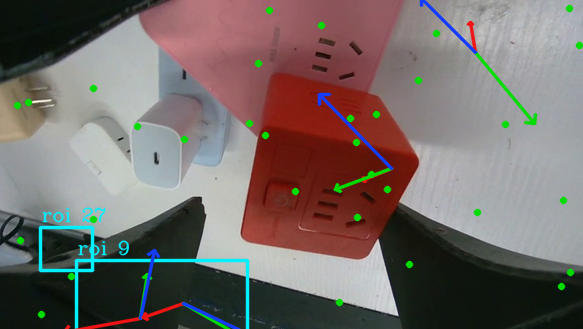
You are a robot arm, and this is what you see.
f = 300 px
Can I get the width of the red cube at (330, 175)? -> 6 centimeters.
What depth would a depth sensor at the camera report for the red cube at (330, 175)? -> 11 centimeters.
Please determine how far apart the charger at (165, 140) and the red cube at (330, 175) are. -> 9 centimeters.
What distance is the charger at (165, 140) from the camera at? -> 16 centimeters.
